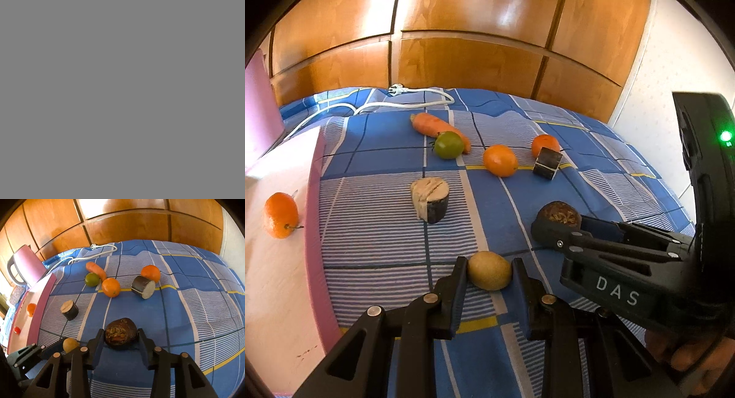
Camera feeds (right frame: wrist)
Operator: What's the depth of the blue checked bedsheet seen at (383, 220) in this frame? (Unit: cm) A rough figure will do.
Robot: Depth: 14 cm.
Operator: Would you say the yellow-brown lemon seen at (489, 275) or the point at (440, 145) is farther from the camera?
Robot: The point at (440, 145).
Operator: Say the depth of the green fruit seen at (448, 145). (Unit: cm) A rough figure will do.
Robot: Somewhere near 19 cm.
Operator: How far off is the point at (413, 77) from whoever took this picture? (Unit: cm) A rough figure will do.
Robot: About 34 cm from the camera.
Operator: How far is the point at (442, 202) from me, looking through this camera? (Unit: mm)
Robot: Looks like 136 mm.
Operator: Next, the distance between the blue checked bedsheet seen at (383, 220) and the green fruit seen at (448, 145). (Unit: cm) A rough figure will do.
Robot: approx 11 cm
